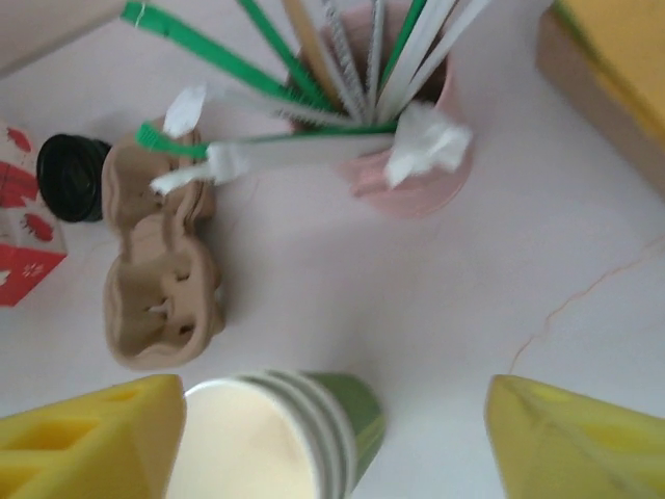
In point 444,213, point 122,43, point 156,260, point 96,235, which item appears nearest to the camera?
point 444,213

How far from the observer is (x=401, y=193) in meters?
0.240

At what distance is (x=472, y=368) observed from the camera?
0.895ft

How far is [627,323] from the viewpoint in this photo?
24.3 cm

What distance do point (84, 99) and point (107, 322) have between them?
0.317 metres

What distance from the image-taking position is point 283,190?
36.0 cm

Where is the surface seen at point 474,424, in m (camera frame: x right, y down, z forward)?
(0.094, 0.115, 0.266)

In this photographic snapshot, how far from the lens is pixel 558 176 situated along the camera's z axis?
0.897 feet

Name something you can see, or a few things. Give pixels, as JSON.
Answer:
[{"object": "cup", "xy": [282, 437]}]

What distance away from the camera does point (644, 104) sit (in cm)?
21.5

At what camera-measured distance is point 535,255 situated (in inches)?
10.63

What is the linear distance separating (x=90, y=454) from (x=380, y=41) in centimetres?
23.1

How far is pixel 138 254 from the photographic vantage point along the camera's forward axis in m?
0.344

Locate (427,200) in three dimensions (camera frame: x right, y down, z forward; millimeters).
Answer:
(66, -34, 277)

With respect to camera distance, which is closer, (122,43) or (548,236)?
(548,236)

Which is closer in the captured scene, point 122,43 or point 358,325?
point 358,325

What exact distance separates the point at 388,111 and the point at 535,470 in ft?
0.733

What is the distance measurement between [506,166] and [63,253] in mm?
463
